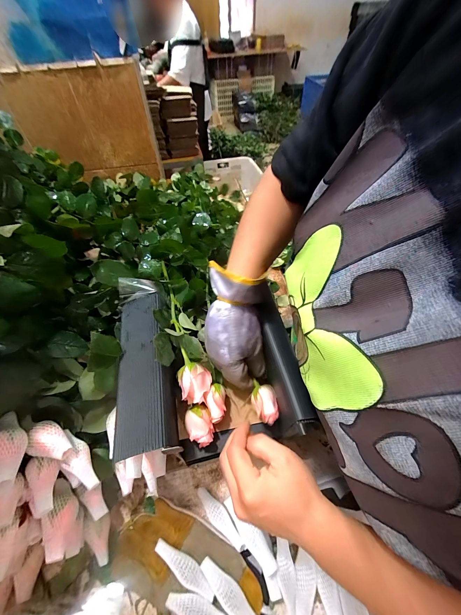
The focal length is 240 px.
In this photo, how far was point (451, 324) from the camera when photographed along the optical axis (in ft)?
0.407

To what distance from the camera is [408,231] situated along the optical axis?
5.92 inches

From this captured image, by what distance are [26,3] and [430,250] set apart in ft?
3.325

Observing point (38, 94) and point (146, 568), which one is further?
point (38, 94)

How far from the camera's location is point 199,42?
1.455m

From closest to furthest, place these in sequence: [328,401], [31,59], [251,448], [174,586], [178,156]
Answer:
[328,401]
[251,448]
[174,586]
[31,59]
[178,156]

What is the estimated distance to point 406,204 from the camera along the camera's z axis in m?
0.155

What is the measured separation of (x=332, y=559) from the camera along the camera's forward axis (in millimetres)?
207

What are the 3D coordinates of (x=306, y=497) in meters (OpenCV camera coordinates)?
(0.067, 0.169, 0.216)

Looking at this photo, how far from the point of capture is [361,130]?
187 mm

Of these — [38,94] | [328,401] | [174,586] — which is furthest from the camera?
[38,94]

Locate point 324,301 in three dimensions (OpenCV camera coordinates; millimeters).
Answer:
(74, -5, 192)

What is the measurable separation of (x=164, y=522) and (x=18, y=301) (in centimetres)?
35.4

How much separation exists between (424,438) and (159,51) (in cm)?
222.5

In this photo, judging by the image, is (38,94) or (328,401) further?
(38,94)

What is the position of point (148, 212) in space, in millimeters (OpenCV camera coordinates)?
(-190, -220, 562)

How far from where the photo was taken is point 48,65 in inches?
26.55

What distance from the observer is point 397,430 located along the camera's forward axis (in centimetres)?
14.1

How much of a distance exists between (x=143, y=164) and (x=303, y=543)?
112.7cm

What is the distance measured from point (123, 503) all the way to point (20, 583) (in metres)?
0.136

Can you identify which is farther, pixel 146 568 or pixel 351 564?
pixel 146 568

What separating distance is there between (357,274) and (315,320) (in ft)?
0.154

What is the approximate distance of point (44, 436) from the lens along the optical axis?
0.292 meters
